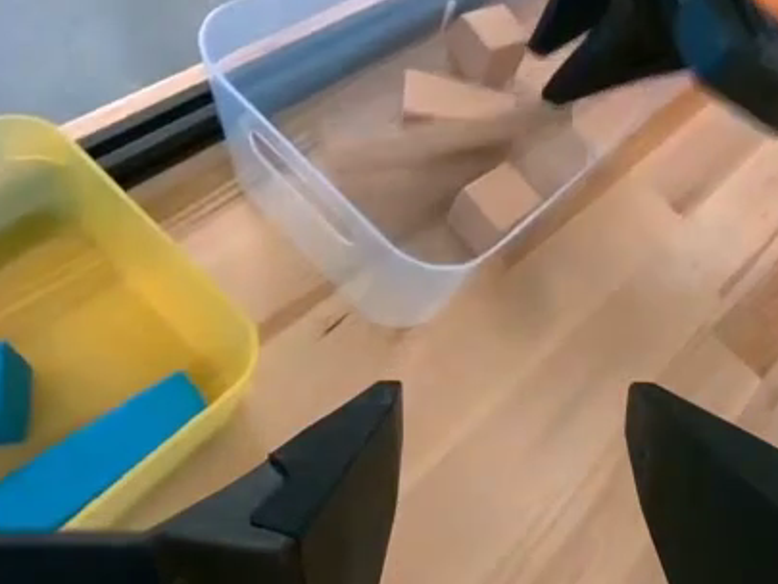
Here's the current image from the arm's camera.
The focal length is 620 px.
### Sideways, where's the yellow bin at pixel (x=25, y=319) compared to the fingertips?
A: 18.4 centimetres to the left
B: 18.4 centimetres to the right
A

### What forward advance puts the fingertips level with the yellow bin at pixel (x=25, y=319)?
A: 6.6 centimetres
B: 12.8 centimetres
B

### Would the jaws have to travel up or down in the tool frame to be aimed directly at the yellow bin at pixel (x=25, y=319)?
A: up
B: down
B

